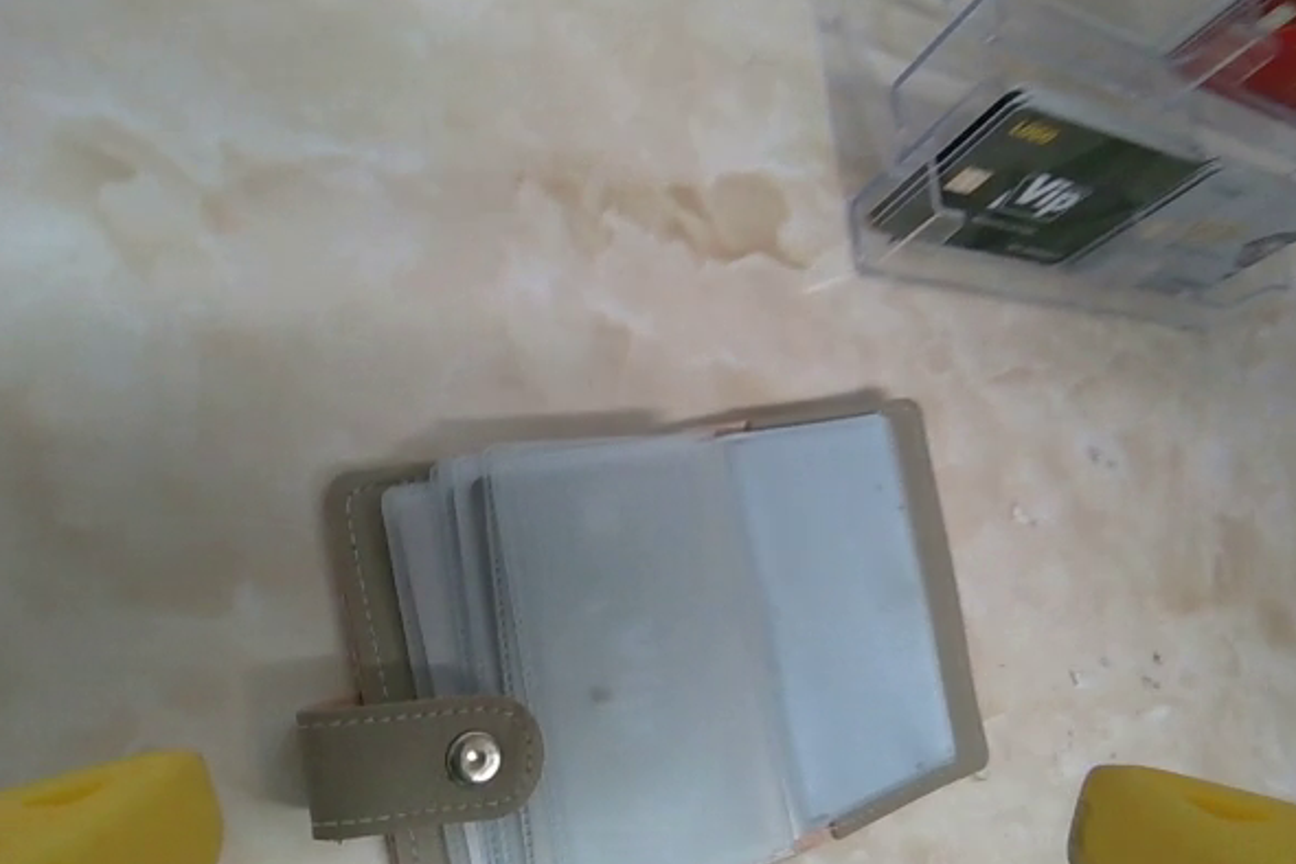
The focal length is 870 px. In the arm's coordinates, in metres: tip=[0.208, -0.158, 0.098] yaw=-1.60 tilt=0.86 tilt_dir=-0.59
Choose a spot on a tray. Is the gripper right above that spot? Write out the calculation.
Tray: at (1246, 262)
Where the gripper would land: (446, 765)
Gap right in the image ≈ 0.298 m
Gap up in the image ≈ 0.173 m
Image right, in the arm's axes = (cos(yaw), sin(yaw)) = (cos(-1.60), sin(-1.60)) = (-0.029, -1.000)
Image up, in the arm's axes = (-sin(yaw), cos(yaw)) = (1.000, -0.029)
Move = gap right · image right + gap up · image up = 0.298 · (-0.029, -1.000) + 0.173 · (1.000, -0.029) = (0.164, -0.303) m
Goal = tip + move = (0.208, -0.158) + (0.164, -0.303) = (0.372, -0.461) m
Distance to move = √(0.164² + (-0.303)²) = 0.345 m
Lined up (within 0.02 m)? 0.345 ≥ 0.02, so no
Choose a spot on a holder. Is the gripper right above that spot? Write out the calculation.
Holder: at (654, 689)
Where the gripper would land: (446, 765)
Gap right in the image ≈ 0.048 m
Gap up in the image ≈ 0.013 m
Image right, in the arm's axes = (cos(yaw), sin(yaw)) = (cos(-1.60), sin(-1.60)) = (-0.029, -1.000)
Image up, in the arm's axes = (-sin(yaw), cos(yaw)) = (1.000, -0.029)
Move = gap right · image right + gap up · image up = 0.048 · (-0.029, -1.000) + 0.013 · (1.000, -0.029) = (0.012, -0.048) m
Goal = tip + move = (0.208, -0.158) + (0.012, -0.048) = (0.220, -0.206) m
Distance to move = √(0.012² + (-0.048)²) = 0.049 m
Lined up (within 0.02 m)? 0.049 ≥ 0.02, so no
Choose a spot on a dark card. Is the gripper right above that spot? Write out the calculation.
Dark card: at (1038, 191)
Where the gripper would land: (446, 765)
Gap right in the image ≈ 0.163 m
Gap up in the image ≈ 0.156 m
Image right, in the arm's axes = (cos(yaw), sin(yaw)) = (cos(-1.60), sin(-1.60)) = (-0.029, -1.000)
Image up, in the arm's axes = (-sin(yaw), cos(yaw)) = (1.000, -0.029)
Move = gap right · image right + gap up · image up = 0.163 · (-0.029, -1.000) + 0.156 · (1.000, -0.029) = (0.151, -0.168) m
Goal = tip + move = (0.208, -0.158) + (0.151, -0.168) = (0.359, -0.326) m
Distance to move = √(0.151² + (-0.168)²) = 0.226 m
Lined up (within 0.02 m)? 0.226 ≥ 0.02, so no
